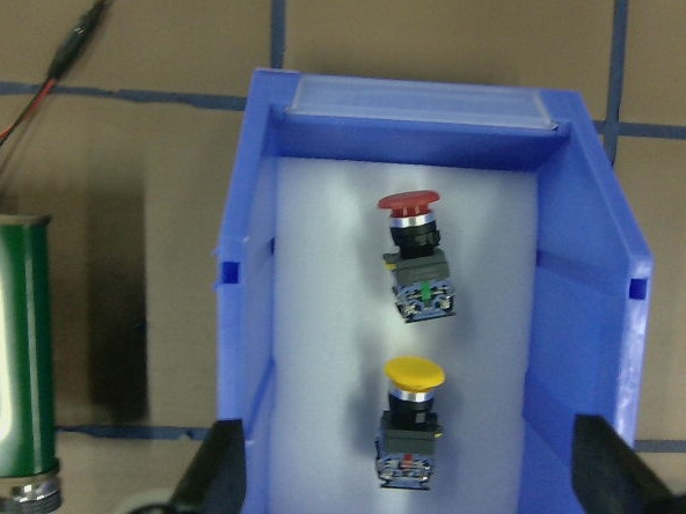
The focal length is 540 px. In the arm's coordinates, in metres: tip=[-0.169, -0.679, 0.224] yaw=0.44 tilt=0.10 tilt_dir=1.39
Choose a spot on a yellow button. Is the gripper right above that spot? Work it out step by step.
Yellow button: pixel (414, 374)
Where the gripper would land: (367, 314)
Offset right in the image ≈ 0.028 m
Offset up in the image ≈ -0.035 m
Image right, in the arm's axes = (cos(yaw), sin(yaw)) = (cos(0.44), sin(0.44)) = (0.905, 0.426)
Image up, in the arm's axes = (-sin(yaw), cos(yaw)) = (-0.426, 0.905)
Move = offset right × image right + offset up × image up = 0.028 × (0.905, 0.426) + (-0.035) × (-0.426, 0.905) = (0.040, -0.020) m
New position = tip + move = (-0.169, -0.679) + (0.040, -0.020) = (-0.129, -0.699) m
Length of the move = √(0.040² + (-0.020)²) = 0.045 m
Lined up (within 0.02 m)? 0.045 ≥ 0.02, so no
